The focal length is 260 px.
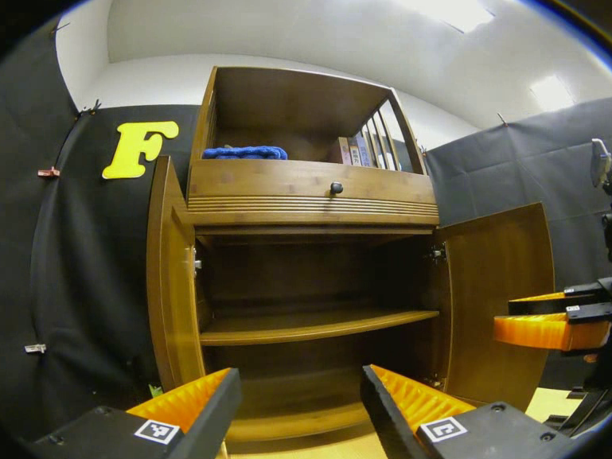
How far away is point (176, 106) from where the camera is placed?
0.958 meters

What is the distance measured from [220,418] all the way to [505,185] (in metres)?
1.476

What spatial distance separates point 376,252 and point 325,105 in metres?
0.634

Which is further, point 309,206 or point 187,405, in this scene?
point 309,206

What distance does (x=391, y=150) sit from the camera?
0.797m

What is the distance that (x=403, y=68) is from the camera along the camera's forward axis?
1.838m

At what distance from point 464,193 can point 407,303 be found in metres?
0.958

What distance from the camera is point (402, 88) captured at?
2143mm

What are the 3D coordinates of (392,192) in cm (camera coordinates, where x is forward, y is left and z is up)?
(55.3, -19.8, 9.7)

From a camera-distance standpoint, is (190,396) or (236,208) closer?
(190,396)

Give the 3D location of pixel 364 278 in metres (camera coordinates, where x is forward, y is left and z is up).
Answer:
(0.868, -0.210, -0.192)

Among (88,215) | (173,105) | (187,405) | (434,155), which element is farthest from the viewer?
(434,155)

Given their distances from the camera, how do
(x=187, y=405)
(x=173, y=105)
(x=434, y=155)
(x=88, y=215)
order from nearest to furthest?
(x=187, y=405) < (x=88, y=215) < (x=173, y=105) < (x=434, y=155)

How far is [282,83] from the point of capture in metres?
0.719

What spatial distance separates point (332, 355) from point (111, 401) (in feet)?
2.945

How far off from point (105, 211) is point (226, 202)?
2.093ft

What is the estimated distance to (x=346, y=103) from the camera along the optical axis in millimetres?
834

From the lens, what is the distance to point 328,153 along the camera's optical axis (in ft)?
3.156

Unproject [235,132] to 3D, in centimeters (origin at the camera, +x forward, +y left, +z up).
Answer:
(91.6, 27.0, 44.1)

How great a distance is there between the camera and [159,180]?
16.7 cm

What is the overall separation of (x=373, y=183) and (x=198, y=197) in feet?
1.206

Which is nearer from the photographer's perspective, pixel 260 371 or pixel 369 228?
pixel 369 228

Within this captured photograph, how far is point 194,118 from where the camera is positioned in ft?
3.178
